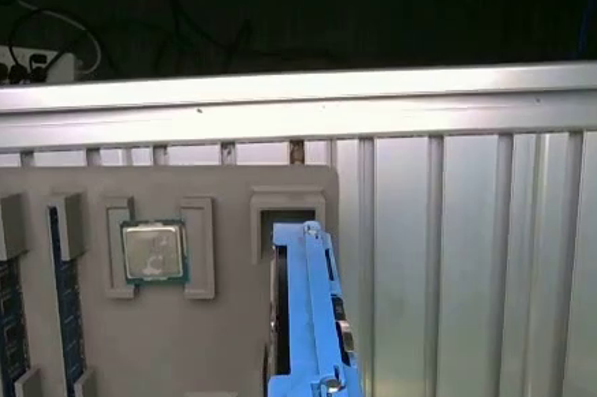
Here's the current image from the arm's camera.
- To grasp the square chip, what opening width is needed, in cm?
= 3.6
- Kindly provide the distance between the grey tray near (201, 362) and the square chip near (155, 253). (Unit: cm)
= 7.6
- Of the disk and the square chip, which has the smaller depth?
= disk
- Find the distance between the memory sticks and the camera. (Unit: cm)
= 31.0
